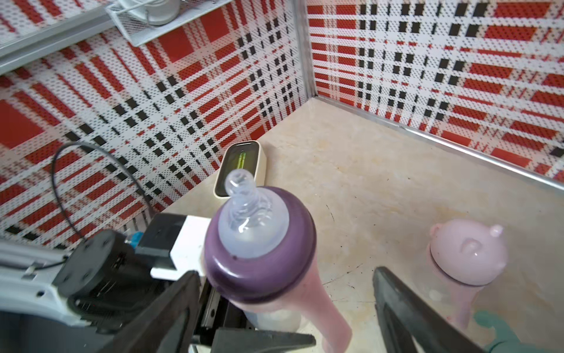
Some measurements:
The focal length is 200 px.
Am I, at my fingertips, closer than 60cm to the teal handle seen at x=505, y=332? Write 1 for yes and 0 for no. 1
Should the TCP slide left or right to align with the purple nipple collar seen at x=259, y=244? left
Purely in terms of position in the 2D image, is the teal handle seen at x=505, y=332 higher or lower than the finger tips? lower
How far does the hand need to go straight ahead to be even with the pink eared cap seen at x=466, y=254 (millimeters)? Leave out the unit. 101
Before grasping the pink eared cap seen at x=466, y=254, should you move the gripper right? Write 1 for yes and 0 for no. 1
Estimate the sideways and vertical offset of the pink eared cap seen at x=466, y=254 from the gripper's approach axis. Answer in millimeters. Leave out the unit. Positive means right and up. 206, -89
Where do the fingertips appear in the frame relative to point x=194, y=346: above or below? above
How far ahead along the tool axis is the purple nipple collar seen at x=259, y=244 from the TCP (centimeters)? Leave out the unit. 0.7
